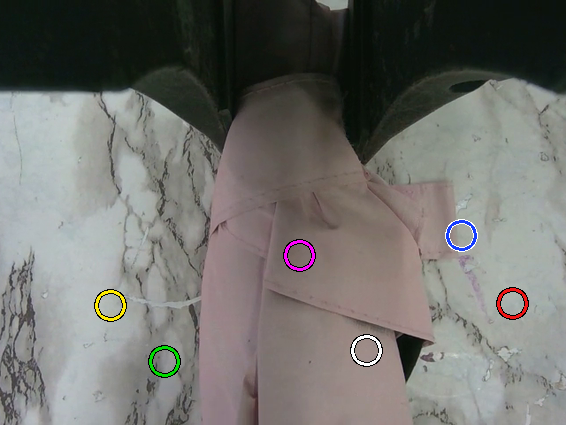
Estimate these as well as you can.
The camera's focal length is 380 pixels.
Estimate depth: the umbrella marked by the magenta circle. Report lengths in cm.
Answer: Looking through the camera, the umbrella marked by the magenta circle is about 9.0 centimeters away.
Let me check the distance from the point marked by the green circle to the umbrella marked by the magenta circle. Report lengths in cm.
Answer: The actual distance between the point marked by the green circle and the umbrella marked by the magenta circle is close to 9.4 centimeters.
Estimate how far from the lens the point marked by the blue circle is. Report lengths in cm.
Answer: The z-distance from the camera to the point marked by the blue circle is 15.2 centimeters.
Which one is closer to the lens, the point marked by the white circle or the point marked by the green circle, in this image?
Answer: For the point marked by the white circle versus the point marked by the green circle, closer to the camera is the point marked by the white circle.
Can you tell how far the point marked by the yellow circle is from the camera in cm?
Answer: From where the picture was taken, the point marked by the yellow circle is about 15.8 centimeters away.
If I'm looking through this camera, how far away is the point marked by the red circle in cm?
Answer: The depth of the point marked by the red circle is 14.5 centimeters.
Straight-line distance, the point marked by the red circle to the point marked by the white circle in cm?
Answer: In the real scene, the point marked by the red circle and the point marked by the white circle are separated by 8.6 centimeters, point to point.
